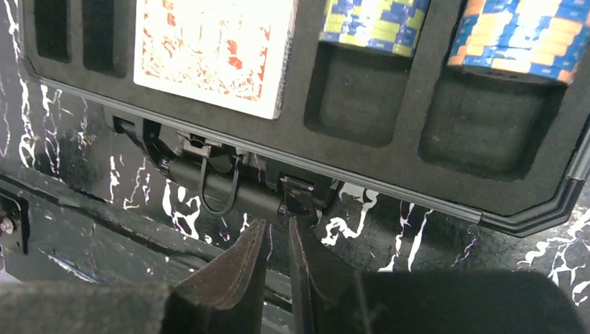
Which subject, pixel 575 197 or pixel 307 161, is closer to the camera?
pixel 575 197

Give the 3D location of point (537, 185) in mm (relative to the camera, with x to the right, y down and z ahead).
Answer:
(89, 7, 130)

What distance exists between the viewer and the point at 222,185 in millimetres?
227

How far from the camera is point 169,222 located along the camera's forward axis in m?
0.285

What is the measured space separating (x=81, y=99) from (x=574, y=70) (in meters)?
0.340

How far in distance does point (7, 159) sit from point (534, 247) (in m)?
0.487

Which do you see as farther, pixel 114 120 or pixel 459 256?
pixel 114 120

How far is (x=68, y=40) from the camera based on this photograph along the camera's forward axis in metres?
0.252

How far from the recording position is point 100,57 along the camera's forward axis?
0.742 feet

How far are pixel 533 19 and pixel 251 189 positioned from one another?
6.32 inches

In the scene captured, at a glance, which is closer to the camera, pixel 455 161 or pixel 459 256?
pixel 455 161

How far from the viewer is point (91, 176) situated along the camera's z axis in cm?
31.8

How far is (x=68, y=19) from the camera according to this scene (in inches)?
9.77

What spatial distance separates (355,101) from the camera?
17.2cm

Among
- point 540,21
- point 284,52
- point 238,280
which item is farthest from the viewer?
point 284,52

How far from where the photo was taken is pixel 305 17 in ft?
0.497

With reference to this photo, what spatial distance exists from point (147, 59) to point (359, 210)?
0.149 metres

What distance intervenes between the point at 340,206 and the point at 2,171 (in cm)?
40.3

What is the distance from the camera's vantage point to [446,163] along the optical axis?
0.148 meters

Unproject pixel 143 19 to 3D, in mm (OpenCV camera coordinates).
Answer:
(-80, -78, 183)

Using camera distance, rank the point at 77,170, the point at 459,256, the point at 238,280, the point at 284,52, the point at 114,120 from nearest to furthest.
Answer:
the point at 238,280 → the point at 284,52 → the point at 459,256 → the point at 114,120 → the point at 77,170

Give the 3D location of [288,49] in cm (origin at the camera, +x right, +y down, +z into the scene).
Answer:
(-0.3, -5.2, 15.6)

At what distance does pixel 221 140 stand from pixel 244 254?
0.098 meters
